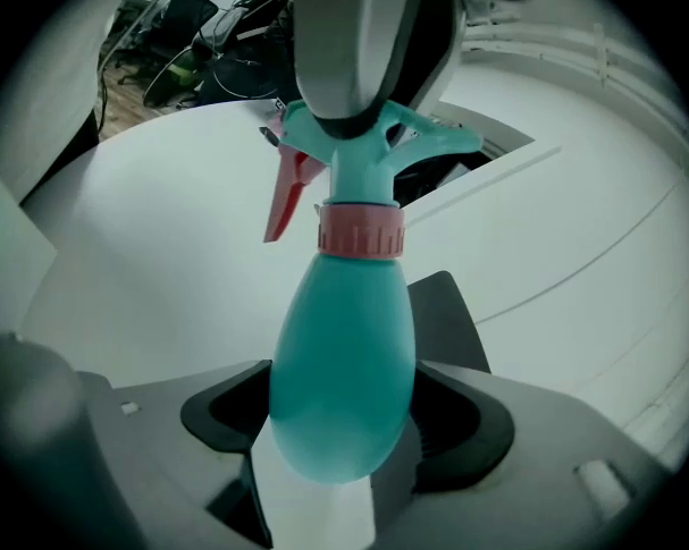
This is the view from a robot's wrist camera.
**Question:** Give me the range from the camera to point (x=300, y=420).
**Answer:** 65 mm

**Question:** Is the pink collar at pixel (x=362, y=229) in excess of 40 mm from the lens? Write 1 for yes and 0 for no.
**Answer:** 1

**Question:** Of point (x=467, y=294) and point (x=229, y=319), is the latter farther from the camera? Write 1 for yes and 0 for no.
**Answer:** 0

**Question:** Depth reading at point (x=346, y=415)?
**Answer:** 63 mm

**Question:** Does the camera see point (x=383, y=344) at a greater distance than point (x=426, y=269)? Write 1 for yes and 0 for no.
**Answer:** 0

**Question:** Please report the distance between the lens and point (x=403, y=307).
**Answer:** 74 mm

**Question:** distance point (x=383, y=344) and the pink collar at pixel (x=362, y=229)
**Answer:** 48 mm

**Question:** In the actual world, point (x=467, y=294) is how far from point (x=229, y=319)?
**Answer:** 600 mm

